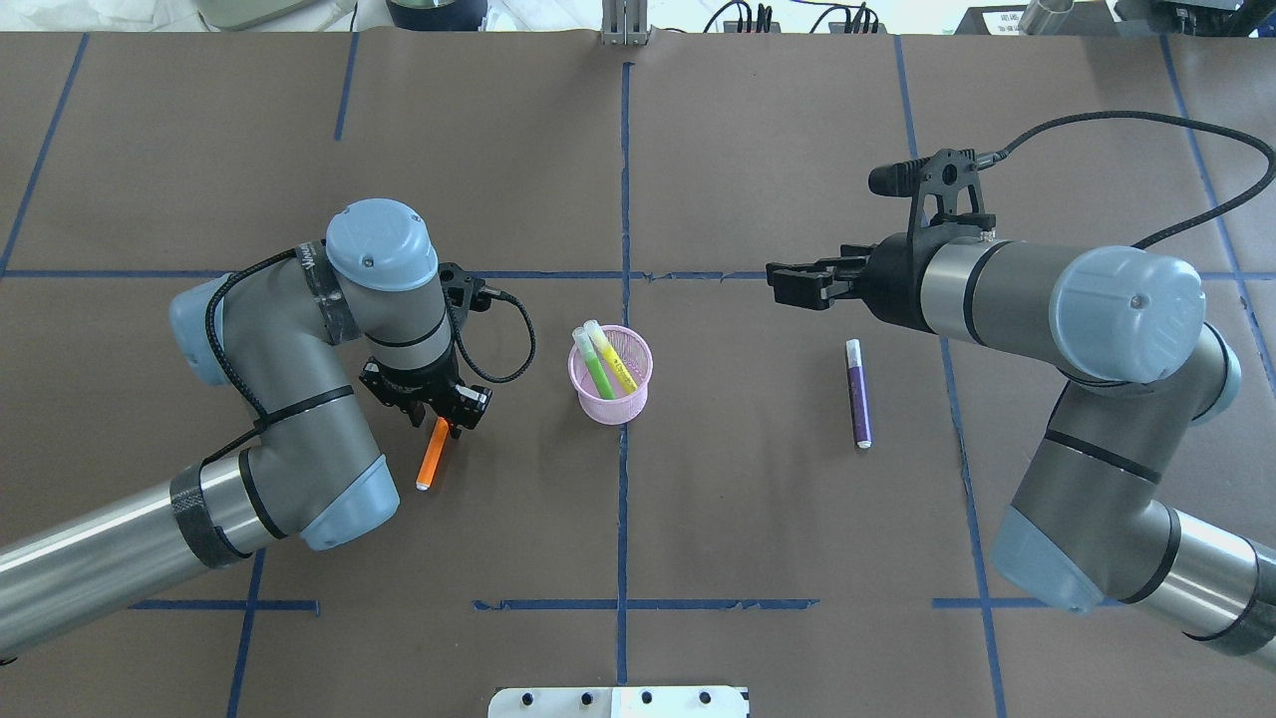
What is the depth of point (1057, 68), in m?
1.024
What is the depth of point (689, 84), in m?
1.012
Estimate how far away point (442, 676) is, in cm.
73.1
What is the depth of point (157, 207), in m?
0.929
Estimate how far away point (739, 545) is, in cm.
78.3
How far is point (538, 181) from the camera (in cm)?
94.4
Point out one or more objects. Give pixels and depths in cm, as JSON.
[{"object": "purple highlighter pen", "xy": [859, 399], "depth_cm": 83.3}, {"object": "aluminium frame post", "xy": [625, 23], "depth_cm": 99.2}, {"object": "blue saucepan with lid", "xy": [411, 15], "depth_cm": 110.3}, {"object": "steel cup", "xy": [1041, 17], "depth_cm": 107.5}]
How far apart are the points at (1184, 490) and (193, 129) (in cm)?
135.1
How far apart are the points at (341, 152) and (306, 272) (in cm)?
51.2
